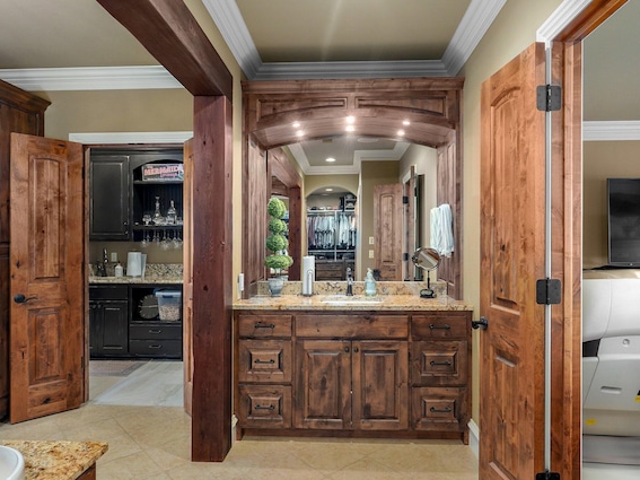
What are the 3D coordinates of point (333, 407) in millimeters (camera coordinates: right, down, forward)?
(94, 1140, 2759)

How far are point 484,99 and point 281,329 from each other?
6.19ft

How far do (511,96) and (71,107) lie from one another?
354 centimetres

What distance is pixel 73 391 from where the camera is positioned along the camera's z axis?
3337 millimetres

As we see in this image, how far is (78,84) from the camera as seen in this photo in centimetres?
352

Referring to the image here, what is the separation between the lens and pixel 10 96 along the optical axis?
313 centimetres

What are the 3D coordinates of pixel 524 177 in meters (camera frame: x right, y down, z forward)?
(0.89, -0.27, 1.74)

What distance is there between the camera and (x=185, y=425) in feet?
10.0

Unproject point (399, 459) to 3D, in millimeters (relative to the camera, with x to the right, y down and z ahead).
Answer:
(506, 1397, 2570)

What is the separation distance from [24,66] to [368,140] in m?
2.92

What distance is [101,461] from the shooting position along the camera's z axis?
256 cm

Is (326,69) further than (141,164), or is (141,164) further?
(141,164)

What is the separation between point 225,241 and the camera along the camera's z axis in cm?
257

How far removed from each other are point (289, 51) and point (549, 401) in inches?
106

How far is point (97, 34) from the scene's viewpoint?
286cm

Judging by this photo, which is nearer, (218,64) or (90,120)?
(218,64)

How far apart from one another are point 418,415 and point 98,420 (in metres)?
2.41

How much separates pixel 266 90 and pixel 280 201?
91 centimetres

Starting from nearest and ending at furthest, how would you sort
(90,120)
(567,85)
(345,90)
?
(567,85) → (345,90) → (90,120)

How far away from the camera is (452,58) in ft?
9.69

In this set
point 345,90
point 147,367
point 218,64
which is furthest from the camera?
point 147,367

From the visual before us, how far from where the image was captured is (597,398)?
227 centimetres

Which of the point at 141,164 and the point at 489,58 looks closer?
the point at 489,58
